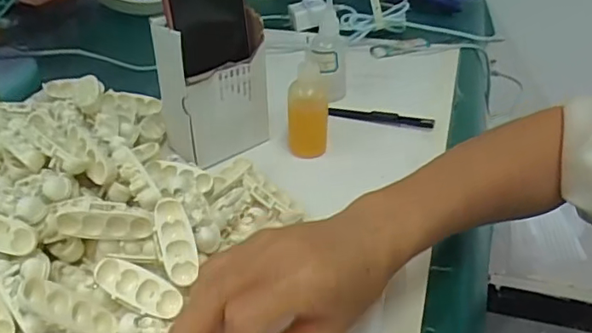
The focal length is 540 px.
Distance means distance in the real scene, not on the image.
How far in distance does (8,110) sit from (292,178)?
29.0 centimetres

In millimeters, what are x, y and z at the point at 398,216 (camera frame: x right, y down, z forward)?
(61, 30, 323)

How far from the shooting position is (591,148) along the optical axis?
0.343m

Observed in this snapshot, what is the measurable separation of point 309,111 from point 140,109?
0.188m

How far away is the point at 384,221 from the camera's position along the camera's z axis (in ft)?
1.047

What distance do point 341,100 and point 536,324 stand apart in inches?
40.58

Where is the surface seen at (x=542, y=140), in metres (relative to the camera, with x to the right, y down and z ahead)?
(0.173, -0.018, 0.383)

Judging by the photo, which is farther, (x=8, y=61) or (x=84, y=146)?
(x=8, y=61)

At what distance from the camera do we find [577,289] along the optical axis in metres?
1.277

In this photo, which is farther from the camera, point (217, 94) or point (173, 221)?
point (217, 94)

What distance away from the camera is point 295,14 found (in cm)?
78.3

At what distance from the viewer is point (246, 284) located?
24.9cm

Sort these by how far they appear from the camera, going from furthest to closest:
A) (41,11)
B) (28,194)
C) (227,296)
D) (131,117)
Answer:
(41,11), (131,117), (28,194), (227,296)

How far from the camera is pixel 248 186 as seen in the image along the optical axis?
44.5 cm

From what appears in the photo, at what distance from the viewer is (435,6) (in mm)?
870

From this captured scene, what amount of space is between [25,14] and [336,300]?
0.720 metres

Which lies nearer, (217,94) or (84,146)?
(84,146)

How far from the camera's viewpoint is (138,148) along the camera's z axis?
48.2 cm

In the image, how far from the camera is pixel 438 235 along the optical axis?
0.330 m

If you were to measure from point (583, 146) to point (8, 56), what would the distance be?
651 millimetres

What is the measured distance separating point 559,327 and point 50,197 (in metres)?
1.322

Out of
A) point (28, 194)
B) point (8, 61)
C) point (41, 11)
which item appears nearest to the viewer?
point (28, 194)

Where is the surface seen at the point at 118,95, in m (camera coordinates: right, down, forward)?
(-0.179, -0.072, 0.541)
